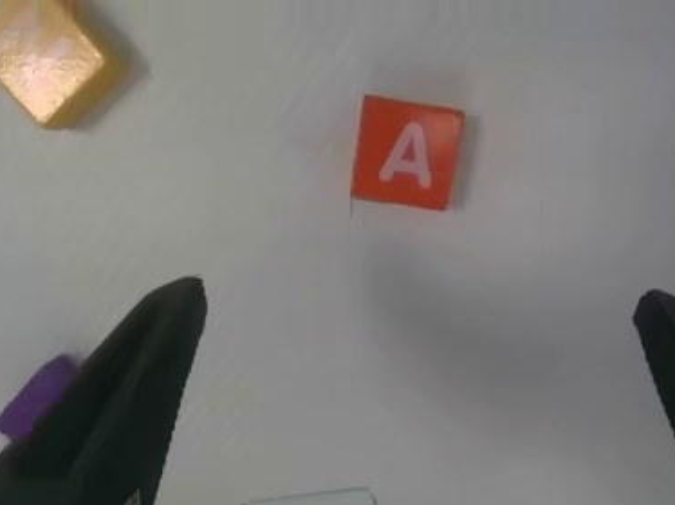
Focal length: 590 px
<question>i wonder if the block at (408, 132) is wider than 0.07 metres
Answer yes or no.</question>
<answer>no</answer>
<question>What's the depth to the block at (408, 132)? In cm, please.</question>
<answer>17.1</answer>
